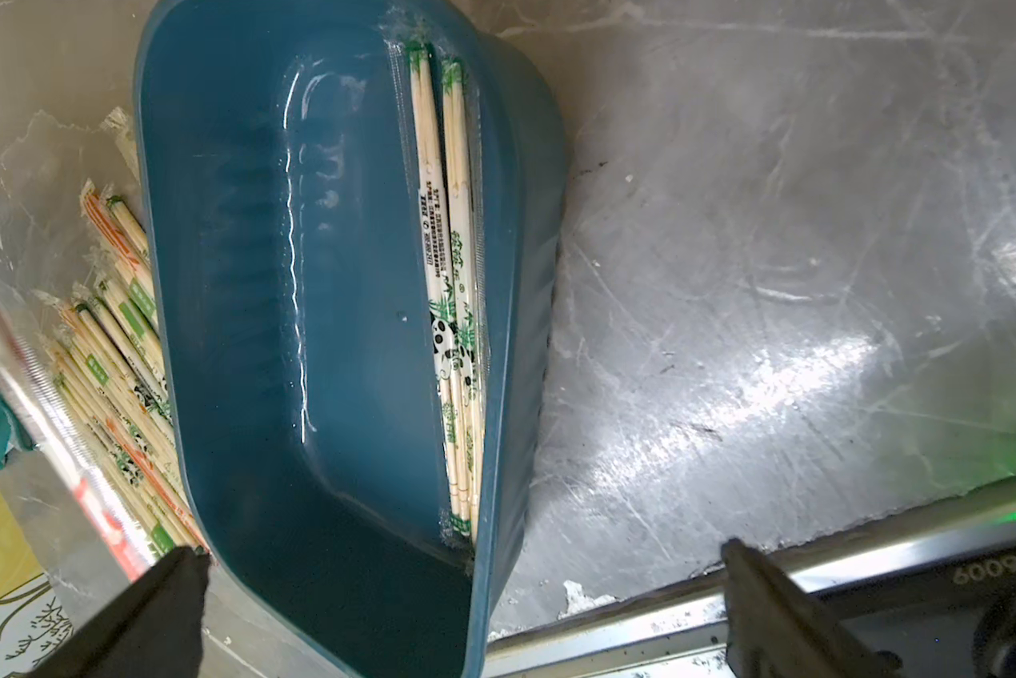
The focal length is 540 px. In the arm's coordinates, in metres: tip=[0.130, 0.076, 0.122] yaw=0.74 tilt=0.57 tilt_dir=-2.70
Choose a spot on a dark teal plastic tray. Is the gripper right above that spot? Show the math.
Dark teal plastic tray: at (294, 306)
Going straight down, the gripper lands at: (625, 326)
Gap right in the picture ~ -0.159 m
Gap up in the picture ~ -0.023 m, after correcting for the viewing angle (in raw pixels, the point is above the landing spot)
Picture right, in the arm's axes = (cos(yaw), sin(yaw)) = (cos(0.74), sin(0.74)) = (0.738, 0.674)
Picture up, in the arm's axes = (-sin(yaw), cos(yaw)) = (-0.674, 0.738)
Move = gap right * picture right + gap up * picture up = -0.159 * (0.738, 0.674) + (-0.023) * (-0.674, 0.738) = (-0.102, -0.124) m
Goal = tip + move = (0.130, 0.076) + (-0.102, -0.124) = (0.028, -0.048) m
Length of the move = sqrt((-0.102)**2 + (-0.124)**2) = 0.161 m
Lined up (within 0.02 m)? 0.161 >= 0.02, so no
